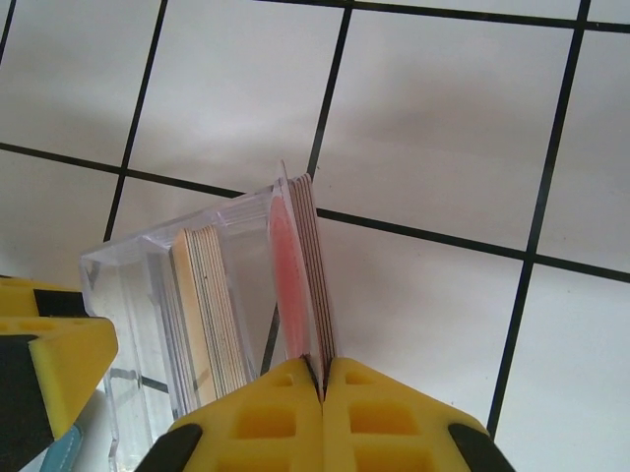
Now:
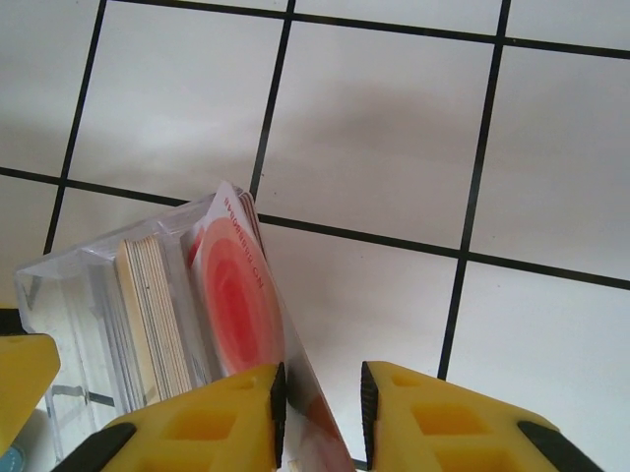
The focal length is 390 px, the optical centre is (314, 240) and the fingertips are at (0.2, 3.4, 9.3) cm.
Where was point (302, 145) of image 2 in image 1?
[359, 139]
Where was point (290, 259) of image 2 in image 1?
[345, 254]
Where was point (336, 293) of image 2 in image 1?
[391, 291]
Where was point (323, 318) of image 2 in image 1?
[376, 316]
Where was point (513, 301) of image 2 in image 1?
[584, 309]
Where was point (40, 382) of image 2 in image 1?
[100, 364]
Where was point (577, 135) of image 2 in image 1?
out of view
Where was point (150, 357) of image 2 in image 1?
[205, 346]
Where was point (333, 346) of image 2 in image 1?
[382, 345]
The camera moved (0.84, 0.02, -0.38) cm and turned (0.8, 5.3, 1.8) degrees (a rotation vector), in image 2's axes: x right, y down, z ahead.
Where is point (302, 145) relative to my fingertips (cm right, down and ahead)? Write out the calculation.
Same point in image 1: (359, 139)
Lens distortion: small
Corrected for the turn = (359, 139) rotated by (-0.8, -5.3, -1.8) degrees = (320, 145)
Parallax in x = 320 - 302 = 18 px
Pixels from centre = 320 - 314 = 6 px
Depth = (focal length * move right - pixels from centre * move ahead) / parallax = (390 * 0.84 - 6 * (-0.38)) / 18 = (327.6 - (-2.28)) / 18 = 329.88 / 18 = 18.3 cm
Right of the camera = (x - centre x) * depth / focal length = (302 - 314) * 18.3 / 390 = -0.6 cm
Down from the camera = (y - centre y) * depth / focal length = (145 - 240) * 18.3 / 390 = -4.5 cm
From the fingertips = (right, down, depth) - fingertips = (-0.6, -4.5, 18.3) - (0.2, 3.4, 9.3) = (-0.8, -7.9, 9.0) cm
Is that point where the fingertips would close? no
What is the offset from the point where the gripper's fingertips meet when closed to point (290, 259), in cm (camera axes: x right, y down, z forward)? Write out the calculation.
Same point in image 1: (345, 254)
Lens distortion: small
Corrected for the turn = (345, 254) rotated by (-0.8, -5.3, -1.8) degrees = (309, 259)
Parallax in x = 309 - 290 = 19 px
Pixels from centre = 309 - 314 = -5 px
Depth = (focal length * move right - pixels from centre * move ahead) / parallax = (390 * 0.84 - (-5) * (-0.38)) / 19 = (327.6 - 1.9) / 19 = 325.7 / 19 = 17.1 cm
Right of the camera = (x - centre x) * depth / focal length = (290 - 314) * 17.1 / 390 = -1.1 cm
Down from the camera = (y - centre y) * depth / focal length = (259 - 240) * 17.1 / 390 = 0.8 cm
From the fingertips = (right, down, depth) - fingertips = (-1.1, 0.8, 17.1) - (0.2, 3.4, 9.3) = (-1.3, -2.6, 7.8) cm
Is that point where the fingertips would close? no
